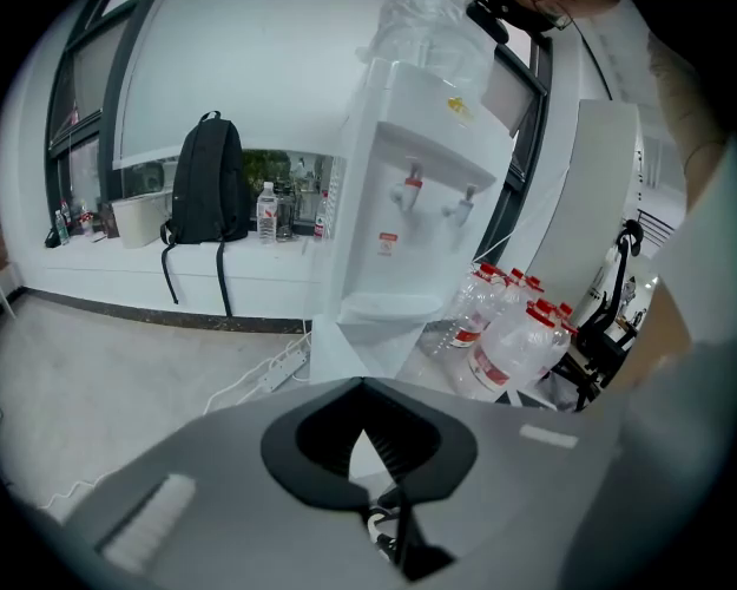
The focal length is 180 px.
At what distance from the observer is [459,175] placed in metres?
0.251

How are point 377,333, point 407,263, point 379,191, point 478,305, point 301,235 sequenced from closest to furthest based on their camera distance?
point 379,191 < point 407,263 < point 377,333 < point 478,305 < point 301,235

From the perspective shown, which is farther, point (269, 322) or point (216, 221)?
point (269, 322)

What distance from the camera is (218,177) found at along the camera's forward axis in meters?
0.425

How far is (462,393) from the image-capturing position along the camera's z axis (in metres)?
0.667

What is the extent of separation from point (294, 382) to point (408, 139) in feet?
2.428

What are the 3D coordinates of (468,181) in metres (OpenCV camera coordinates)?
(0.181, -0.204, 0.263)

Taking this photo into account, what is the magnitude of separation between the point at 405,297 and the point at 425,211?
187 mm

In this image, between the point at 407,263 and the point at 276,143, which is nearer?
the point at 407,263

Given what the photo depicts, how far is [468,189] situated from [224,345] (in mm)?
954

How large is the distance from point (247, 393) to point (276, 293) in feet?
1.293

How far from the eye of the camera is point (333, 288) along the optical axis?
1.020 ft

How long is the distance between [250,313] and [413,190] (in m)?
0.768

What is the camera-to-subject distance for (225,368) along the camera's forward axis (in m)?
0.545

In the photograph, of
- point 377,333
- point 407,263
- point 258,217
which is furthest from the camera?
point 258,217

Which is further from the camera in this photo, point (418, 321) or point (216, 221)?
point (216, 221)

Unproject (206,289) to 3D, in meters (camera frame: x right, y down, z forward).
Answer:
(-0.650, -0.020, 0.567)

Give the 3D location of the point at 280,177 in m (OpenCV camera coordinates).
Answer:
(-0.387, -0.519, 0.648)

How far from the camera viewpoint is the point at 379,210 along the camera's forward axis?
27.8 cm

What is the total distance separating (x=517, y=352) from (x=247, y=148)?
4.420 ft

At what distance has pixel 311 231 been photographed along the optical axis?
0.796 meters

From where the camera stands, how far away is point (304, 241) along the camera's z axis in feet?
2.407

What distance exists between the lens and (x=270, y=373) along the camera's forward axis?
56.8 cm
